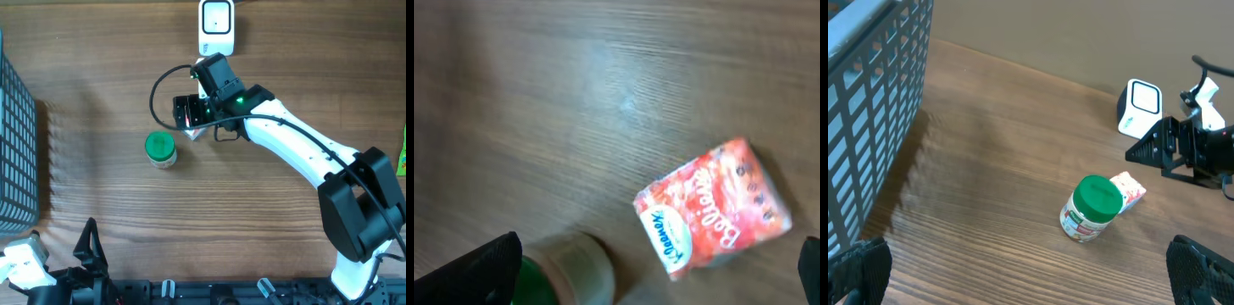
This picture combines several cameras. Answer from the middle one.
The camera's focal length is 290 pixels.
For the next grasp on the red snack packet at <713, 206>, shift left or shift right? I'm going with right.
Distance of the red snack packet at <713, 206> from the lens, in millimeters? 151 mm or so.
